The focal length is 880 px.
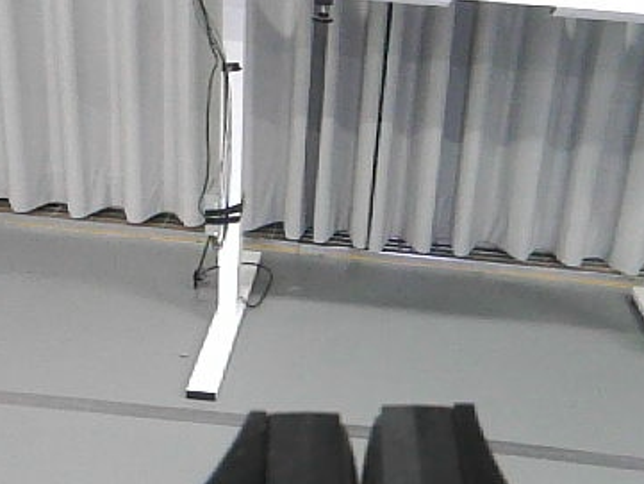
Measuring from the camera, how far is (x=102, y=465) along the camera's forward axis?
5.027 ft

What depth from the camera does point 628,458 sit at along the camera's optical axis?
165.1 cm

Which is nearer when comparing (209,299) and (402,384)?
(402,384)

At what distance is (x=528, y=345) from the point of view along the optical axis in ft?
6.62

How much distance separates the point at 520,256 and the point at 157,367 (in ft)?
3.49

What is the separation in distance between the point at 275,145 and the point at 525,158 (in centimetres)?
65.7

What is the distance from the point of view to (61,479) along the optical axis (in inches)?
58.72

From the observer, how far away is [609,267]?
240.3 centimetres

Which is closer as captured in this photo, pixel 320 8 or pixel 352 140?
pixel 320 8

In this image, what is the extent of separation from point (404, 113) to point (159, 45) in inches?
25.69

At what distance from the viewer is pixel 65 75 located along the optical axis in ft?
7.50

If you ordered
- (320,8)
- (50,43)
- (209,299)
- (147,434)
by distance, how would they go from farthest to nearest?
1. (50,43)
2. (209,299)
3. (147,434)
4. (320,8)

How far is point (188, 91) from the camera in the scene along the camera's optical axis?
2286 millimetres

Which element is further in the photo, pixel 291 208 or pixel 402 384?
pixel 291 208

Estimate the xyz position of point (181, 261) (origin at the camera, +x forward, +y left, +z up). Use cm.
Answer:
(227.2, 35.9, -5.1)

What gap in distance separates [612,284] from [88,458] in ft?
4.72

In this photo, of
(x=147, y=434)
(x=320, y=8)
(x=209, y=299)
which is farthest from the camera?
(x=209, y=299)

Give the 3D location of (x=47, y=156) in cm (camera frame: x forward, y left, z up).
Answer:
(244.7, 74.5, 23.3)

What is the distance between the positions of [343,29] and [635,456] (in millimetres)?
1191

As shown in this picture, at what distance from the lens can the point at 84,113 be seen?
2.36m

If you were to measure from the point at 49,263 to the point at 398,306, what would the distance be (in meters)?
0.88

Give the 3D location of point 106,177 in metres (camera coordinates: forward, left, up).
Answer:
(2.460, 0.592, 0.176)

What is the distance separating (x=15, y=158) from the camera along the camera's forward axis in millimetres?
2377
